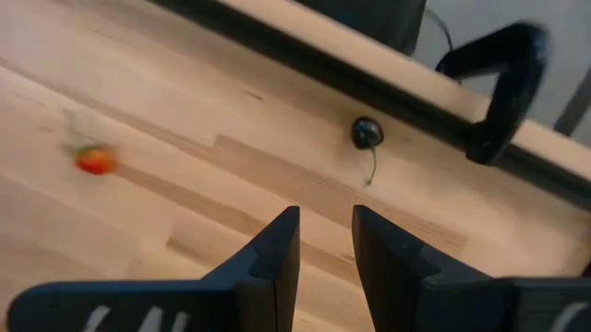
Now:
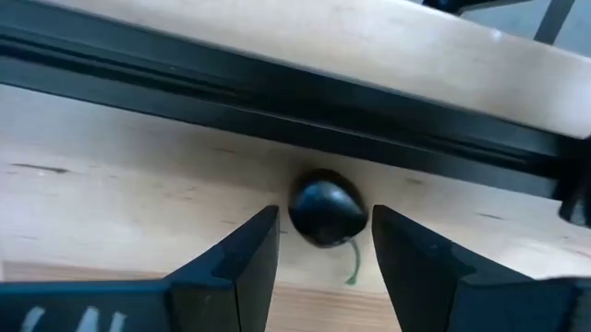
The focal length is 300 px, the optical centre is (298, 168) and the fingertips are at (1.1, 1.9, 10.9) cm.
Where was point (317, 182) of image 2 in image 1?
[365, 121]
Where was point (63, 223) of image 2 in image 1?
[249, 122]
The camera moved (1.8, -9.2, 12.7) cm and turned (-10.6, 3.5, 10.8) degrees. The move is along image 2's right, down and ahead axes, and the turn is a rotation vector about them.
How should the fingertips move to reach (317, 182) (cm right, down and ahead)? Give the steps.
Same point in image 1: (365, 121)
Lens distortion: small
Corrected for the turn = (365, 121) rotated by (10.6, -3.5, -10.8) degrees = (333, 52)
Disparity in y = 52 - 182 = -130 px
Pixels from centre = 52 - 168 = -116 px
Depth = (focal length * move down - pixels from centre * move ahead) / disparity = (300 * (-9.2) - (-116) * 12.7) / (-130) = (-2760 - (-1473.2)) / (-130) = -1286.8 / (-130) = 9.9 cm
Right of the camera = (x - centre x) * depth / focal length = (317 - 298) * 9.9 / 300 = 0.6 cm
Down from the camera = (y - centre y) * depth / focal length = (182 - 168) * 9.9 / 300 = 0.5 cm
Offset = (right, down, depth) - fingertips = (0.6, 0.5, 9.9) - (1.1, 1.9, 10.9) = (-0.5, -1.4, -1.0) cm
Between the fingers? maybe
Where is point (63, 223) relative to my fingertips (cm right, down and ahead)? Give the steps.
Same point in image 1: (249, 122)
Lens distortion: small
Corrected for the turn = (249, 122) rotated by (10.6, -3.5, -10.8) degrees = (214, 75)
Disparity in x = 214 - 63 = 151 px
Pixels from centre = 214 - 298 = -84 px
Depth = (focal length * move right - pixels from centre * move ahead) / disparity = (300 * 1.8 - (-84) * 12.7) / 151 = (540 - (-1066.8)) / 151 = 1606.8 / 151 = 10.6 cm
Right of the camera = (x - centre x) * depth / focal length = (63 - 298) * 10.6 / 300 = -8.3 cm
Down from the camera = (y - centre y) * depth / focal length = (223 - 168) * 10.6 / 300 = 1.9 cm
Offset = (right, down, depth) - fingertips = (-8.3, 1.9, 10.6) - (1.1, 1.9, 10.9) = (-9.4, 0.0, -0.3) cm
Between the fingers? no
